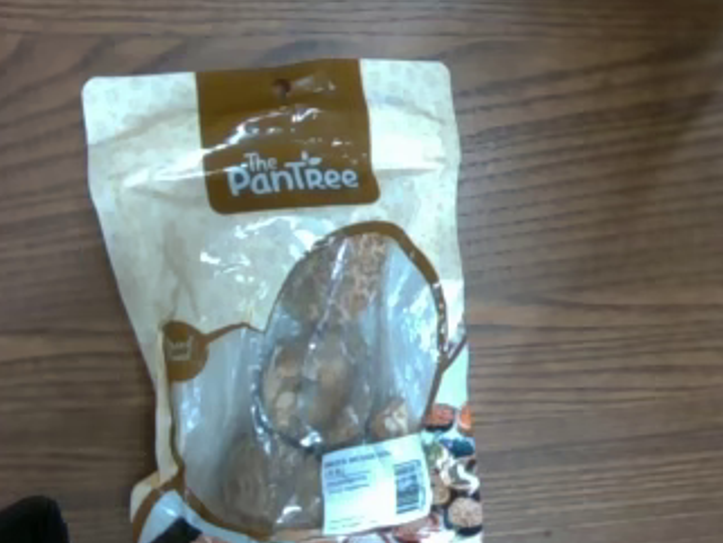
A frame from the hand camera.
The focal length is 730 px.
left or right to line up w/ the printed white label near x=377, y=474? left
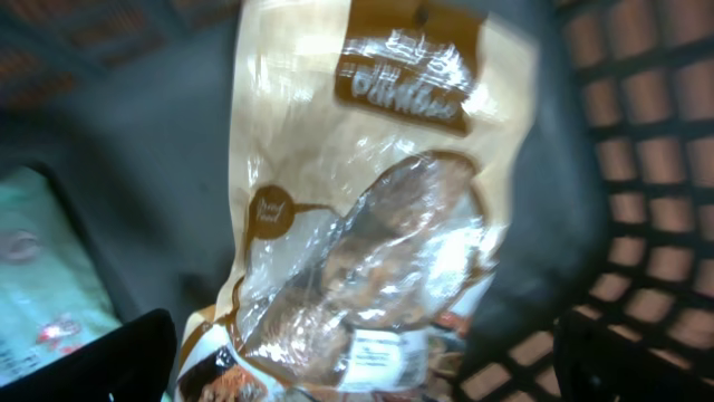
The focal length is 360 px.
left or right to line up w/ the package near x=380, y=126? right
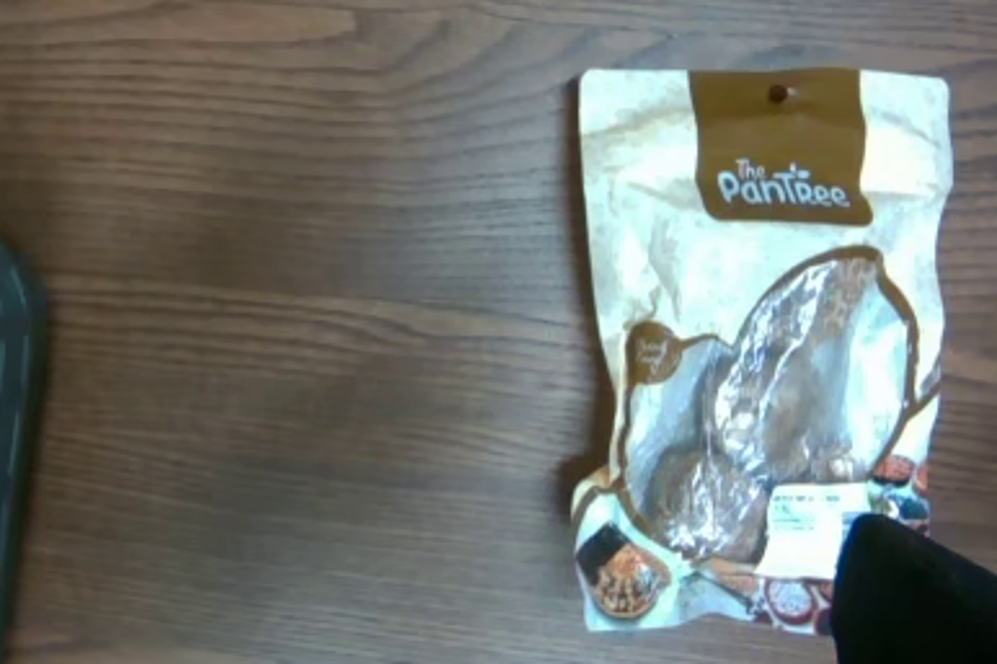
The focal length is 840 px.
left or right to line up w/ the printed white label near x=817, y=510? right
